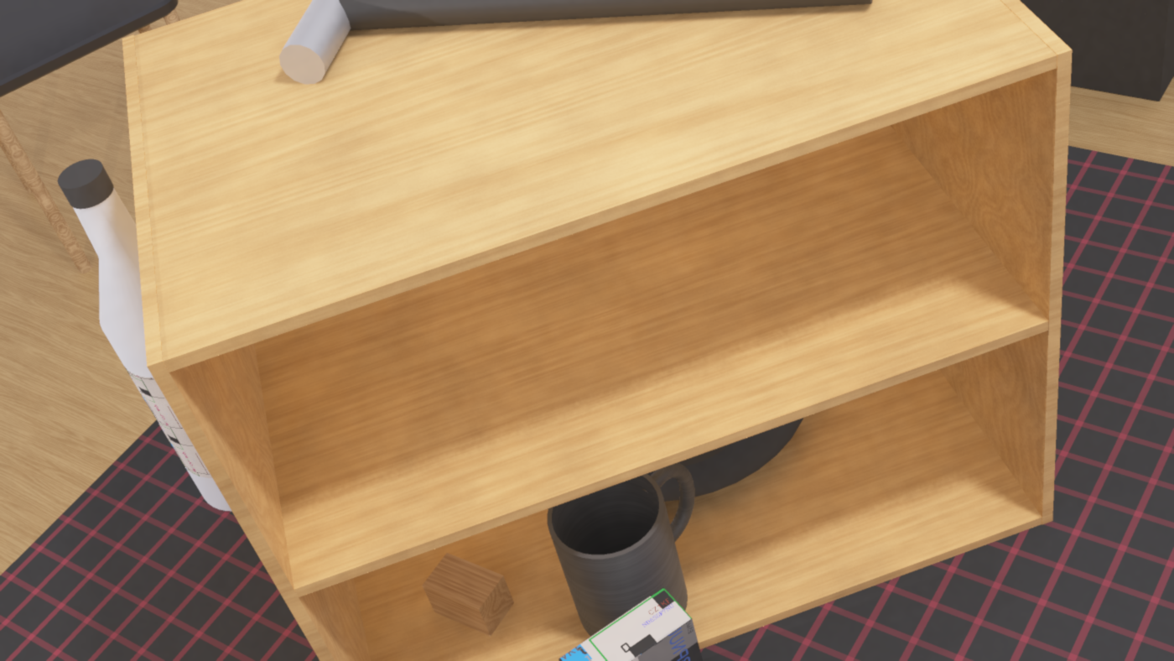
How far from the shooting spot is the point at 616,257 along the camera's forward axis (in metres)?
0.933

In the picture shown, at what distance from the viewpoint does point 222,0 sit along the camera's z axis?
12.150ft

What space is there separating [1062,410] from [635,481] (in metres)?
0.321

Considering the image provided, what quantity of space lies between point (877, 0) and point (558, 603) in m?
0.451

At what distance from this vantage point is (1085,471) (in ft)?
3.186

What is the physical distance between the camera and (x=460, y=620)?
97.0cm

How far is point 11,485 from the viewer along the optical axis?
101.01 inches

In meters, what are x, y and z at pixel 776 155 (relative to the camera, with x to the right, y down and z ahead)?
(0.091, -0.084, 0.687)

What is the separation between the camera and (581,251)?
0.944m

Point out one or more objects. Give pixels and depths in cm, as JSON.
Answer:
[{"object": "mug", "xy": [617, 531], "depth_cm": 96.1}]

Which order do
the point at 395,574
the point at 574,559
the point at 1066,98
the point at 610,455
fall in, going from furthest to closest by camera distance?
the point at 395,574, the point at 574,559, the point at 610,455, the point at 1066,98

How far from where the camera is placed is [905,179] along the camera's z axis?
93.1cm

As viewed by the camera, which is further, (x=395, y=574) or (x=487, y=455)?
(x=395, y=574)

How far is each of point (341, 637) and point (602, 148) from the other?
0.365m

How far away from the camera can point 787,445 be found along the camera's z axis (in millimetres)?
1029

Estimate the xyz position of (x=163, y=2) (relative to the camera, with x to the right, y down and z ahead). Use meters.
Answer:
(-0.816, -0.632, 2.772)

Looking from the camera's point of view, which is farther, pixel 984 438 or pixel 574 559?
pixel 984 438

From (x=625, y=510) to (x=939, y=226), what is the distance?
0.892ft
